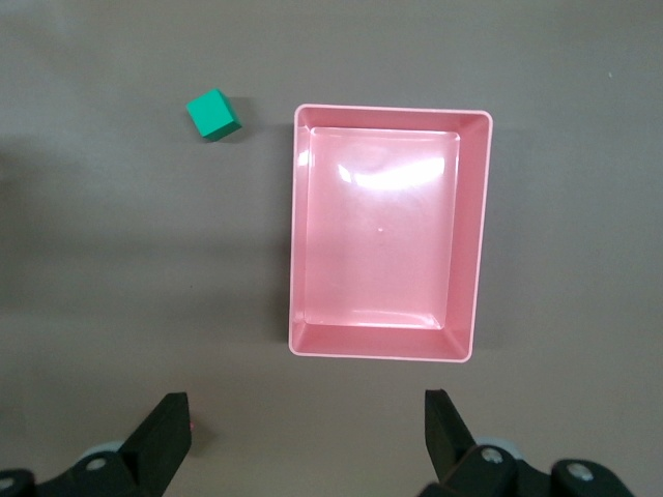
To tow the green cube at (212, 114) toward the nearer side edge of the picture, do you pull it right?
No.
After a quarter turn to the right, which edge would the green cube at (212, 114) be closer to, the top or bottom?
Top.
